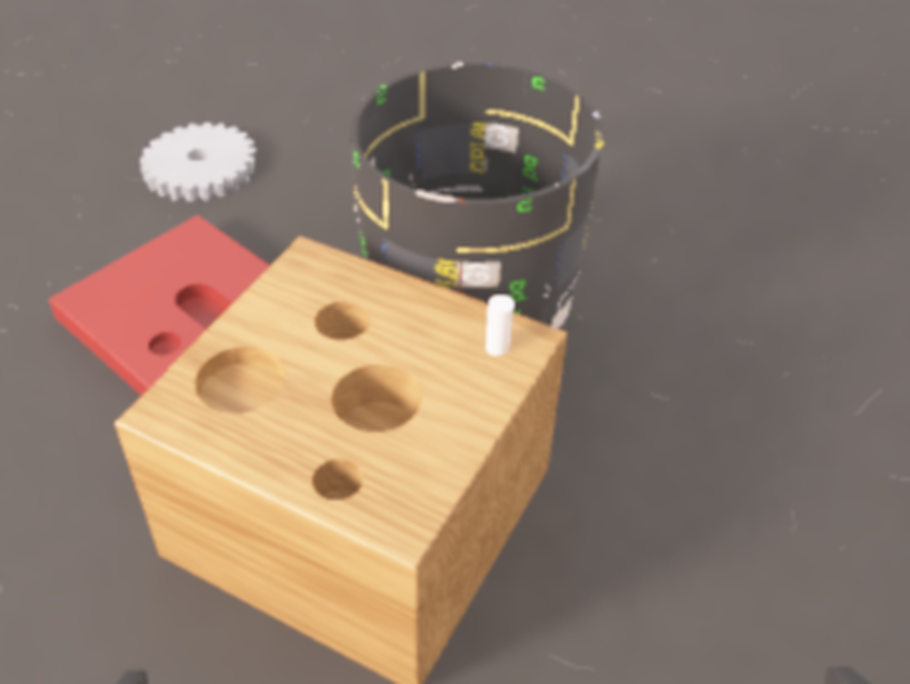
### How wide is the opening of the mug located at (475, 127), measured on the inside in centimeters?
8

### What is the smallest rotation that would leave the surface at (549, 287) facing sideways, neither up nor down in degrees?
3

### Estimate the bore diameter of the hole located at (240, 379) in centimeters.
3

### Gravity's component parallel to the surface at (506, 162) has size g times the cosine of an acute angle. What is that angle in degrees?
2

